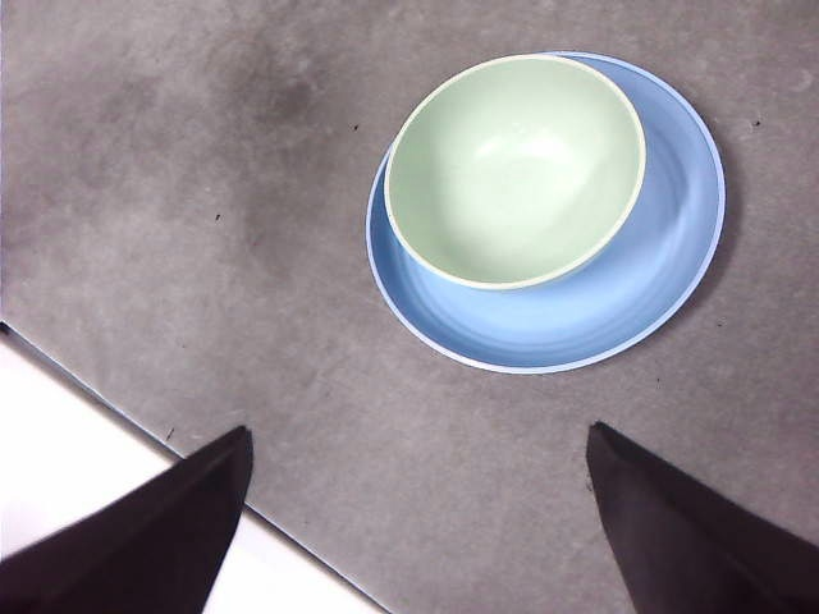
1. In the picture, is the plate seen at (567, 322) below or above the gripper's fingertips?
above
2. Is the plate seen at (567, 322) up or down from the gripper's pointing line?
down
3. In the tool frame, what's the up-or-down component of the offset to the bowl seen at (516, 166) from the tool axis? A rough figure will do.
22 millimetres up
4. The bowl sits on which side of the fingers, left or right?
right
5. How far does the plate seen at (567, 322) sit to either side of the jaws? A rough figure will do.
82 millimetres to the right
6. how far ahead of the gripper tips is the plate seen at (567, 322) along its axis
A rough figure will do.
about 192 millimetres
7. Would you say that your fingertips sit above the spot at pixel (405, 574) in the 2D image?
yes
